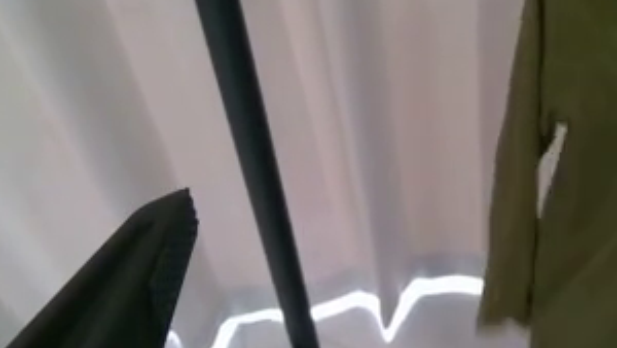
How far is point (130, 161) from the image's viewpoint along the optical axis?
44.81 inches

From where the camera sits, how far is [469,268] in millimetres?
1388

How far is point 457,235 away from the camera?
1.345m

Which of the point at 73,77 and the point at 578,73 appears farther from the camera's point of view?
the point at 73,77

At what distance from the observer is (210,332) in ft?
4.538

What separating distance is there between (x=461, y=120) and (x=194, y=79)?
452 millimetres

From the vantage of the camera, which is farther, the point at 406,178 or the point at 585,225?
the point at 406,178

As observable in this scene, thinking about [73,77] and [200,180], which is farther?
[200,180]

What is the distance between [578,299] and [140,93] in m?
0.765

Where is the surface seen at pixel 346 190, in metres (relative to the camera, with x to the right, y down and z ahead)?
(0.071, 0.032, 1.217)

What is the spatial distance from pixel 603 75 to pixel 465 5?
55.8 cm

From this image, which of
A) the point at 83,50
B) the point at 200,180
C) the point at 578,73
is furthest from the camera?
the point at 200,180

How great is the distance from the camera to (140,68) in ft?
3.577

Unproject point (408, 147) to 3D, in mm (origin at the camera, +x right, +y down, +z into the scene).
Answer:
(183, -47, 1211)

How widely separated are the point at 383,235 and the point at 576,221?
708 millimetres

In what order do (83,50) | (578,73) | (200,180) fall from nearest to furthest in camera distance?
(578,73) < (83,50) < (200,180)

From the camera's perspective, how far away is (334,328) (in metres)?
1.385

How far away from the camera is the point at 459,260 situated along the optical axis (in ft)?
4.555

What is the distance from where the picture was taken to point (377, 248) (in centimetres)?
127.5

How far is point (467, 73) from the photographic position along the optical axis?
1103mm

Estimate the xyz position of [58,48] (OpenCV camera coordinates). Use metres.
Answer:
(-0.341, -0.171, 0.995)

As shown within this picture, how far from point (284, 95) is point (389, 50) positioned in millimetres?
184

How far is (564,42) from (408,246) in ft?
2.850
